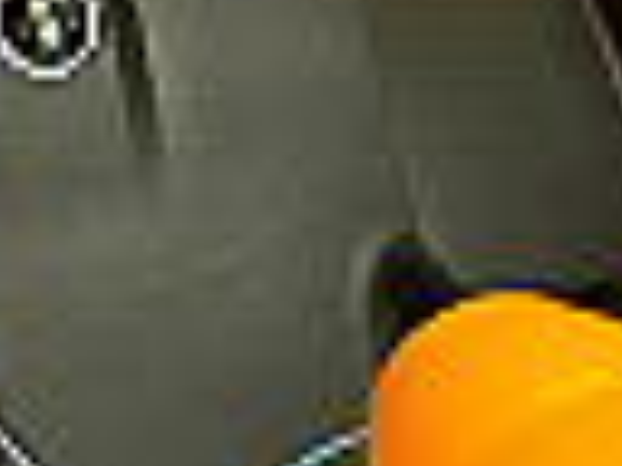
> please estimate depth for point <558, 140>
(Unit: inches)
21.7
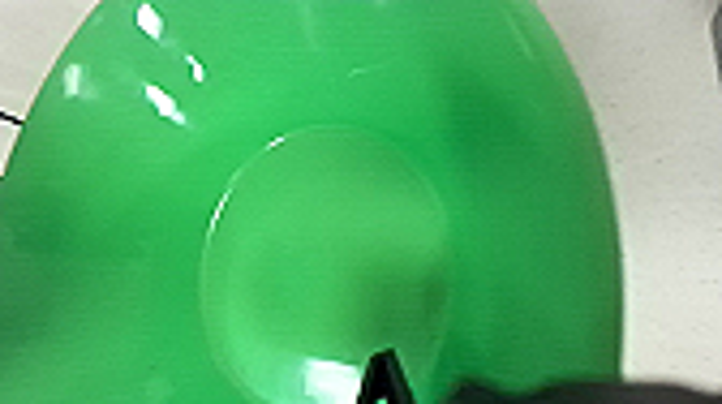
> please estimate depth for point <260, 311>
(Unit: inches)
7.8
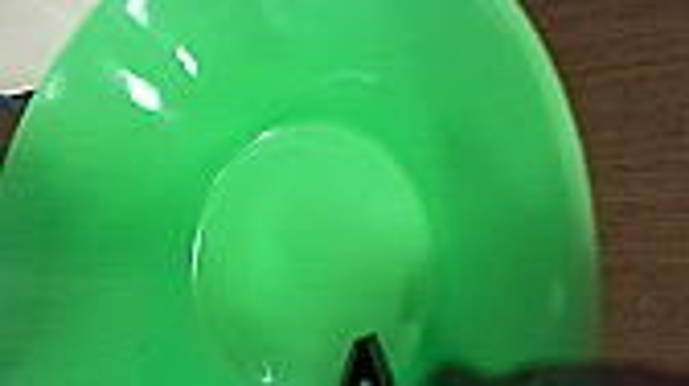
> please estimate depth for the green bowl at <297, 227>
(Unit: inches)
7.2
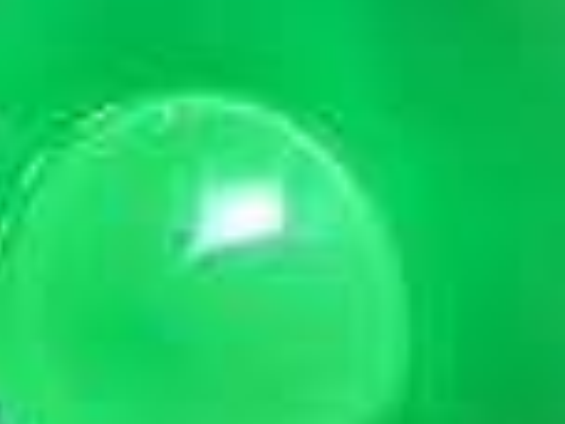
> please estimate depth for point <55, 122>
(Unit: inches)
7.7
